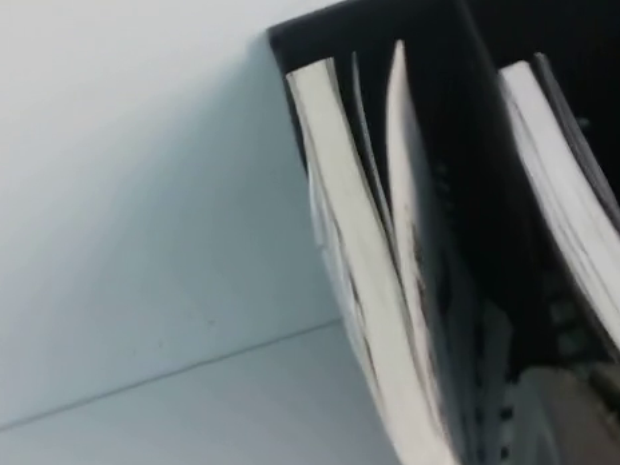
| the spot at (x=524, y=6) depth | 14.3 inches. |
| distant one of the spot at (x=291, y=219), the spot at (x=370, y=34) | The spot at (x=291, y=219). |
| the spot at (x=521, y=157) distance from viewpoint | 12.0 inches. |
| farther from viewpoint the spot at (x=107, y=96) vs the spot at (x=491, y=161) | The spot at (x=107, y=96). |
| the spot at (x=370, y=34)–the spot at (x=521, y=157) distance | 3.8 inches. |
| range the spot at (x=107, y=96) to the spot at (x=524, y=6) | 7.7 inches. |
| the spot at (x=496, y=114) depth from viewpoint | 12.2 inches. |
